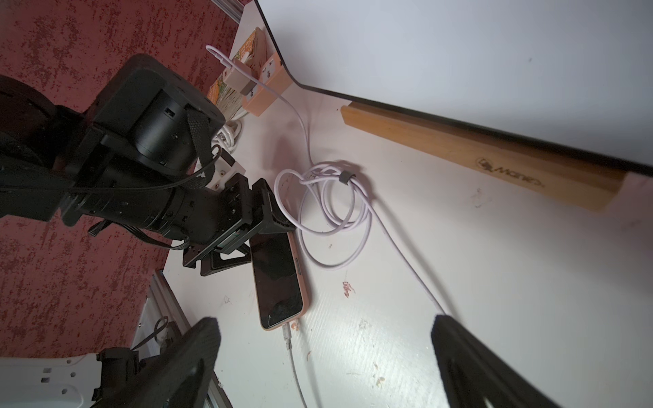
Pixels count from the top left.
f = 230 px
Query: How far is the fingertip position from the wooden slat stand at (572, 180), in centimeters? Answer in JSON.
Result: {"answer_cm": 14.5}
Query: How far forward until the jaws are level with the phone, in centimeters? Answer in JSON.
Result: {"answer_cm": 14.8}
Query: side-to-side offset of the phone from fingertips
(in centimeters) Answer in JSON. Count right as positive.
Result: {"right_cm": -5.3}
